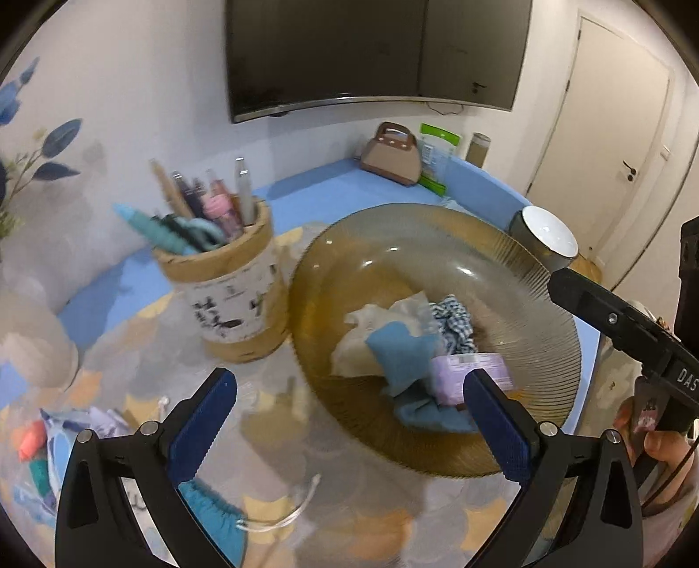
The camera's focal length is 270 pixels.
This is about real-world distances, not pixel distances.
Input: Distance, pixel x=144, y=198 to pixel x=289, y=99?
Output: 24.3 cm
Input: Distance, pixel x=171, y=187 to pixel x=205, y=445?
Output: 16.4 cm
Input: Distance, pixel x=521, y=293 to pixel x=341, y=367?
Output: 21.7 cm
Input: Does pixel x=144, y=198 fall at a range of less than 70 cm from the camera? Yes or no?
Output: yes
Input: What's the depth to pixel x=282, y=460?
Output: 17.8 cm
